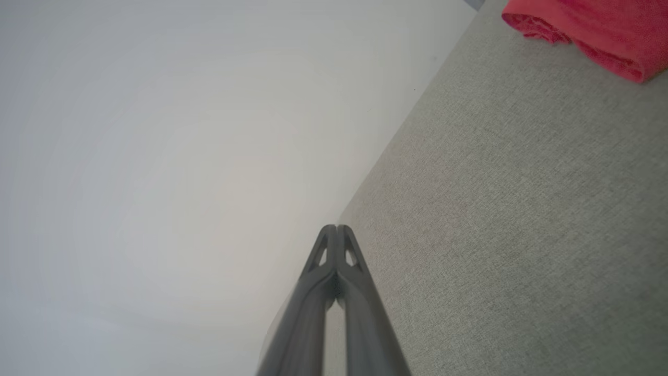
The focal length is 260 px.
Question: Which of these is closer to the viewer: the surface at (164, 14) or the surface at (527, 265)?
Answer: The surface at (527, 265).

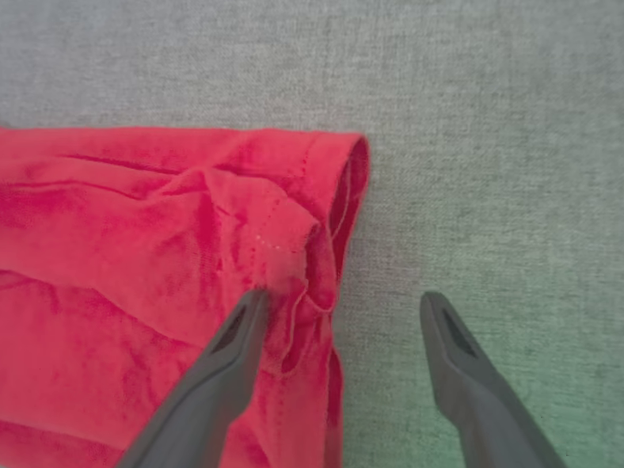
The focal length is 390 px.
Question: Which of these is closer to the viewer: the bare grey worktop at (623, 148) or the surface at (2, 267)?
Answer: The bare grey worktop at (623, 148).

